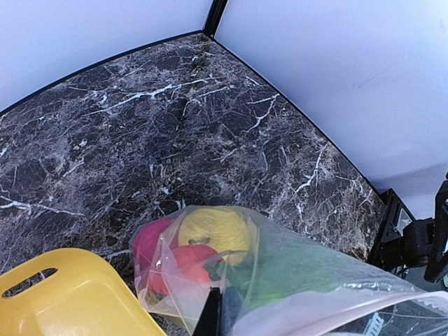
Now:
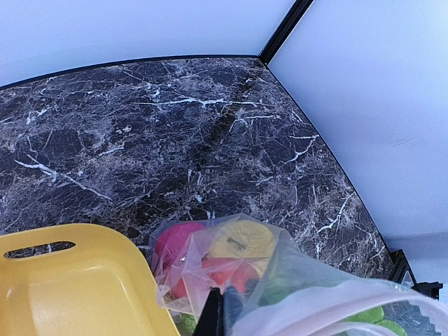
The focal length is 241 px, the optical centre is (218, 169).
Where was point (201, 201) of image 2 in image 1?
[168, 192]
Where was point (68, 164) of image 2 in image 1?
[38, 193]
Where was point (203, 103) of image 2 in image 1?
[152, 95]
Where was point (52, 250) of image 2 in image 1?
[45, 277]
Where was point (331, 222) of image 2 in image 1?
[308, 178]
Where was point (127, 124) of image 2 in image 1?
[82, 138]
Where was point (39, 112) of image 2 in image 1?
[1, 152]
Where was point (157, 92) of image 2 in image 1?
[104, 97]
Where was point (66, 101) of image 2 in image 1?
[22, 134]
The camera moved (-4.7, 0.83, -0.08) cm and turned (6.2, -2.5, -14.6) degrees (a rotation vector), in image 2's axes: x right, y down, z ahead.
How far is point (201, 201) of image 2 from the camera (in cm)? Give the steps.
Same point in image 1: (168, 192)
Lens distortion: small
Without the rotation = (168, 192) rotated by (-6.2, 2.5, 14.6) degrees = (171, 206)
Parallax in x = 171 - 201 = -30 px
Pixels from centre = 171 - 218 = -47 px
Depth = (focal length · move right - pixels from centre · move ahead) / parallax = (241 · (-4.7) - (-47) · (-0.08)) / (-30) = (-1132.7 - 3.76) / (-30) = -1136.46 / (-30) = 37.9 cm
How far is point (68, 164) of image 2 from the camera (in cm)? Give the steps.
Same point in image 1: (38, 193)
Lens distortion: too large to triangulate
Estimated depth ≈ 30.8 cm
